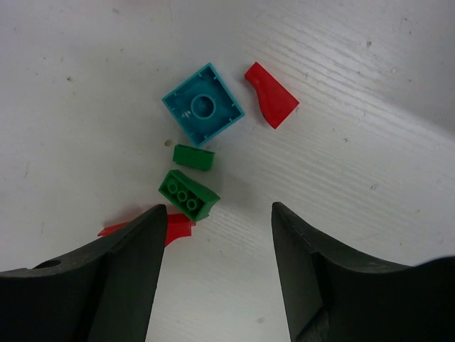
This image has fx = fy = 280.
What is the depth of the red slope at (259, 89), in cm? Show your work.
True span ≈ 3.1 cm
Edges: (244, 75), (287, 116)
Span in pixels = √((287 - 244)² + (116 - 75)²) = 59 px
Distance = focal length × true span / span in pixels = 280 × 3.1 / 59 = 14.7 cm
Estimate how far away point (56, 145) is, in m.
0.18
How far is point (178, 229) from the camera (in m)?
0.17
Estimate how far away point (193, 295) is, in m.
0.20
